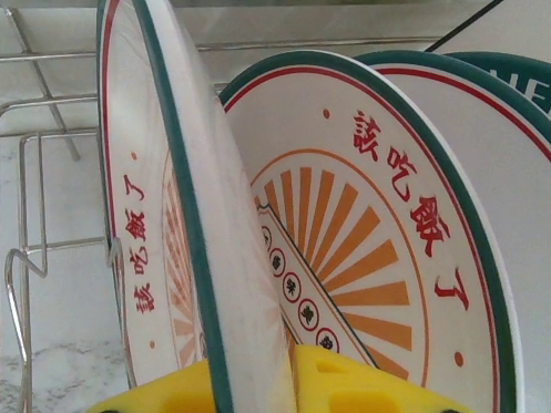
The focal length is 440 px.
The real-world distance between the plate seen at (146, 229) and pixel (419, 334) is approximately 11.9 cm.
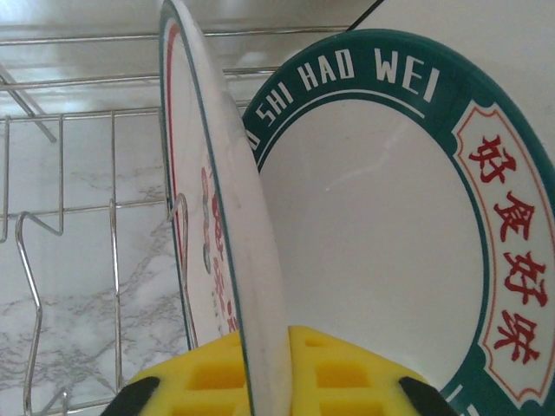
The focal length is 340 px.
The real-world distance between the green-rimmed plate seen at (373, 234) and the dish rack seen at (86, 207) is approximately 19.1 cm.
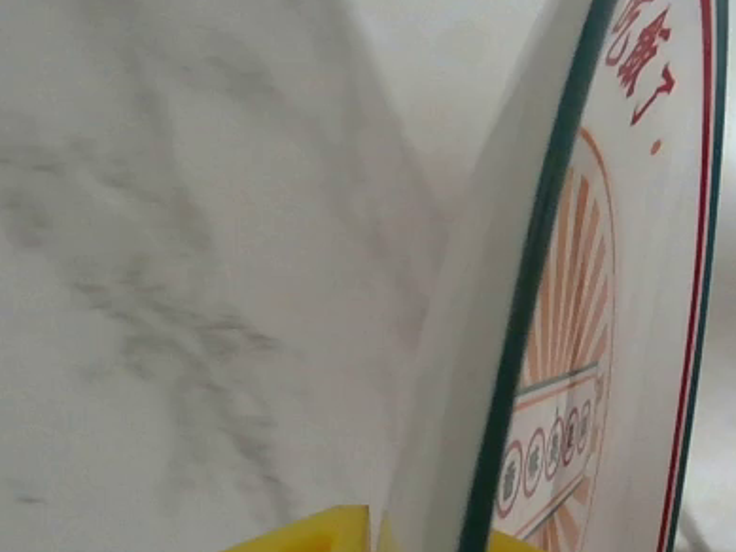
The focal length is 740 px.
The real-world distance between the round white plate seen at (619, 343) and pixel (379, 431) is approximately 19.2 cm.
